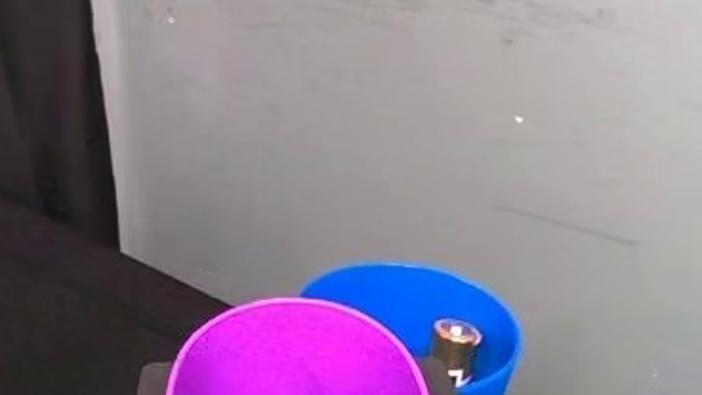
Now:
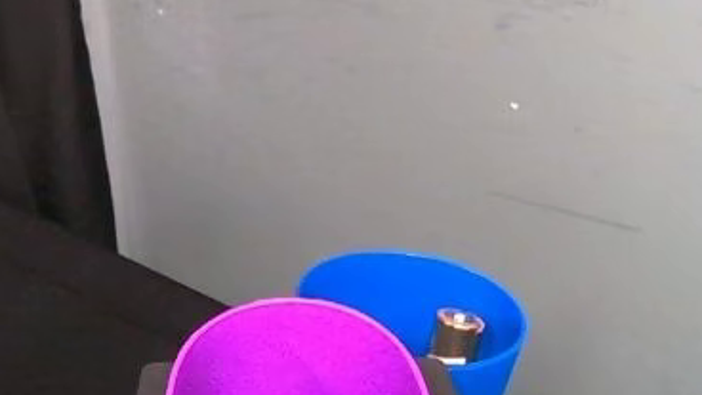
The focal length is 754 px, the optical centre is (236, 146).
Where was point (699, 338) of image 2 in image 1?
[697, 353]
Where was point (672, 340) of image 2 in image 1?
[670, 355]
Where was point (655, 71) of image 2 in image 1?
[658, 89]
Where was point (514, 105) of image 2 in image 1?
[518, 120]
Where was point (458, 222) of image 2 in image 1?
[461, 234]
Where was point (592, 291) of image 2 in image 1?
[592, 304]
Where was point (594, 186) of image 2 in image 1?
[596, 200]
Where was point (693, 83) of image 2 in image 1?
[695, 101]
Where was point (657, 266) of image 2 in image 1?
[656, 281]
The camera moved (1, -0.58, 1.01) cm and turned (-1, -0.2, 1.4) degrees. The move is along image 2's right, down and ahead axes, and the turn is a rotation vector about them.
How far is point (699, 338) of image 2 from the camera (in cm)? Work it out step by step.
Same point in image 1: (697, 353)
Lens distortion: small
Corrected for the turn = (697, 353) rotated by (1, 0.2, -1.4) degrees = (703, 328)
Shift in y = 328 - 338 = -10 px
Pixels from centre = 328 - 146 = 182 px
Depth = (focal length × move down - pixels from centre × move ahead) / shift = (754 × (-0.58) - 182 × 1.01) / (-10) = (-437.32 - 183.82) / (-10) = -621.14 / (-10) = 62.1 cm
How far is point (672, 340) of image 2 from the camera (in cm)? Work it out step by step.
Same point in image 1: (670, 355)
Lens distortion: small
Corrected for the turn = (670, 355) rotated by (1, 0.2, -1.4) degrees = (676, 331)
Shift in y = 331 - 340 = -9 px, too small to triangulate
Depth ≈ 62.7 cm
